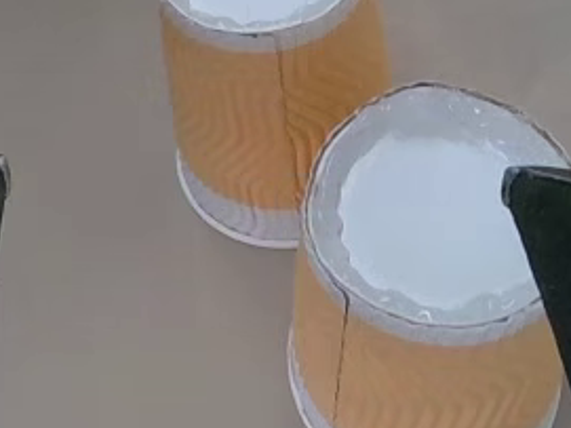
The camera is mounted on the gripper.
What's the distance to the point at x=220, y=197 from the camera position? 237 millimetres
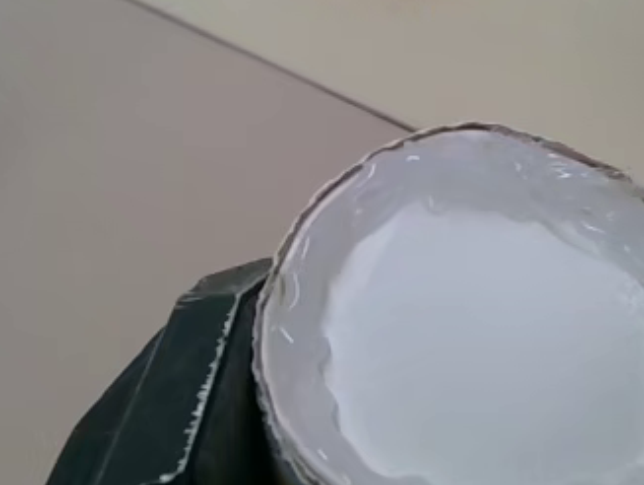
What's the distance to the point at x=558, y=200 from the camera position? 83 millimetres
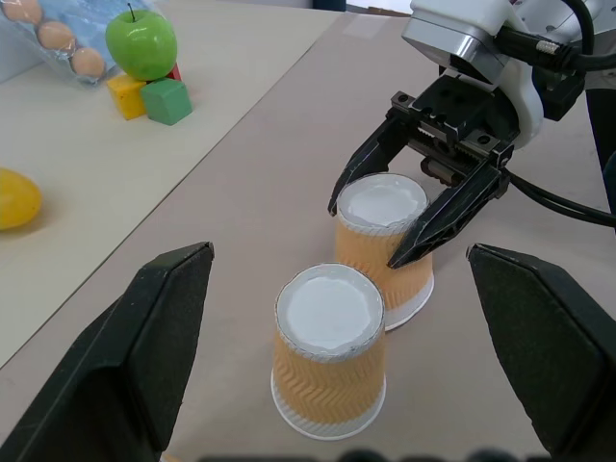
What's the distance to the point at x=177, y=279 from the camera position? 77 millimetres
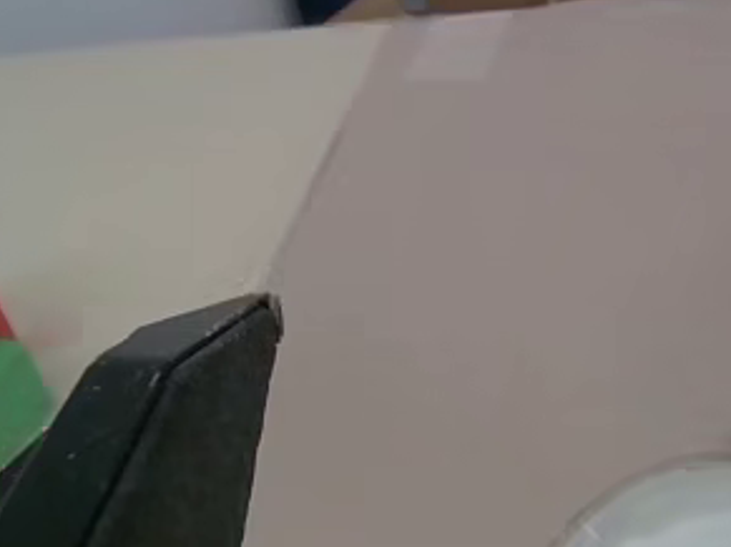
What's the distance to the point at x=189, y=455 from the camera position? 79 millimetres
